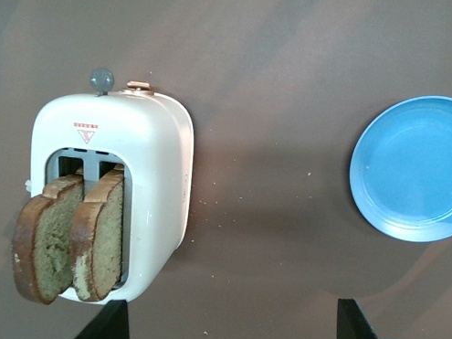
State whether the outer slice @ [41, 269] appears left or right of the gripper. Left
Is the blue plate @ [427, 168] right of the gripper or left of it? Right
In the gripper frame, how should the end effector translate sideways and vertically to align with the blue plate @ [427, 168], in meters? Right: 0.246 m and up: 0.039 m
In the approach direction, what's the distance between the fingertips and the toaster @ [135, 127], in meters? 0.182 m
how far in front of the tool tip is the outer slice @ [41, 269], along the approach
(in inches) 5.5 in
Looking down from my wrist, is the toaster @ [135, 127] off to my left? Yep
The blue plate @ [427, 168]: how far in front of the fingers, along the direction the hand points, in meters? 0.328 m
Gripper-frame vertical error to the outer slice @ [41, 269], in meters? Down: 0.035 m
